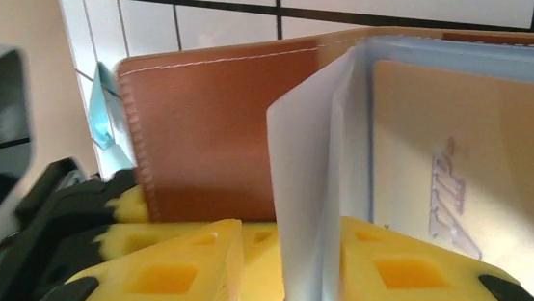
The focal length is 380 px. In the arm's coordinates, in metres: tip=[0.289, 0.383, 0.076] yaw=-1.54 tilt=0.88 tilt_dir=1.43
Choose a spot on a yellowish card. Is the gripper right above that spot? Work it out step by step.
Yellowish card: at (451, 150)
Where the gripper would land: (413, 161)
Error right in the picture ≈ 0.012 m
Error up in the picture ≈ 0.009 m
Picture right, in the arm's axes = (cos(yaw), sin(yaw)) = (cos(-1.54), sin(-1.54)) = (0.031, -1.000)
Picture up, in the arm's axes = (-sin(yaw), cos(yaw)) = (1.000, 0.031)
Move = error right × picture right + error up × picture up = 0.012 × (0.031, -1.000) + 0.009 × (1.000, 0.031) = (0.009, -0.012) m
Goal = tip + move = (0.289, 0.383) + (0.009, -0.012) = (0.298, 0.371) m
Distance to move = √(0.009² + (-0.012)²) = 0.015 m
Lined up (within 0.02 m)? 0.015 < 0.02, so yes
